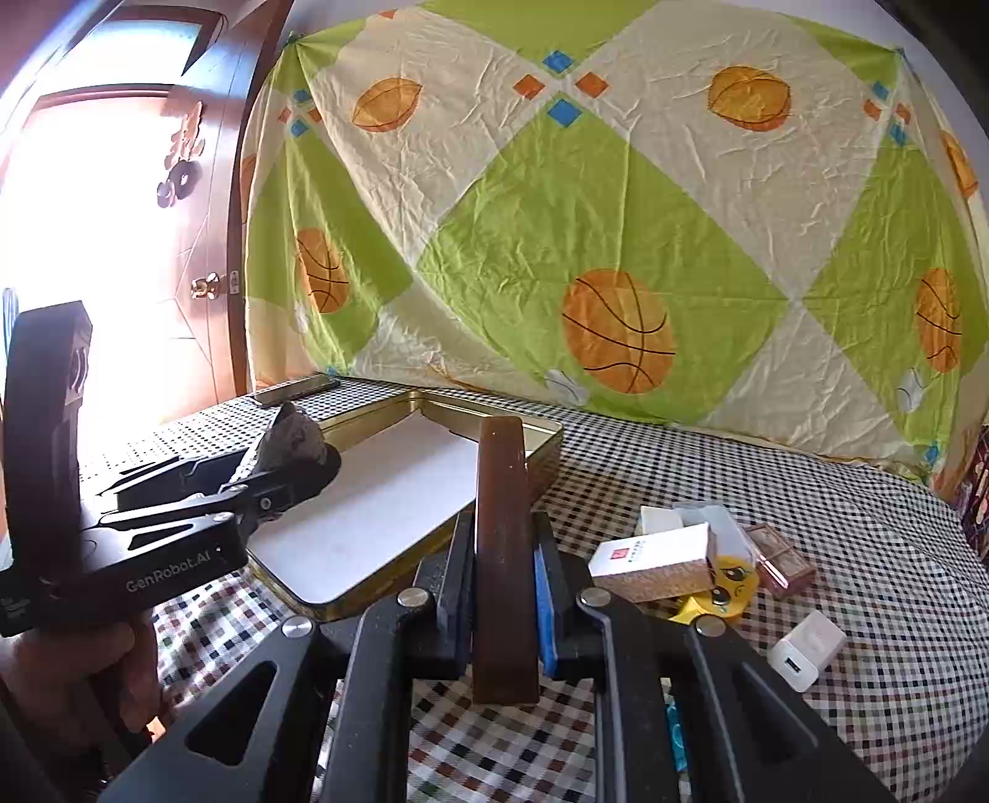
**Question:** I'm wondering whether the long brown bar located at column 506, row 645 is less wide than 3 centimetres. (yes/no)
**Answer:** yes

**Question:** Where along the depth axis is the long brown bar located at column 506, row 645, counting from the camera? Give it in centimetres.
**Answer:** 8.1

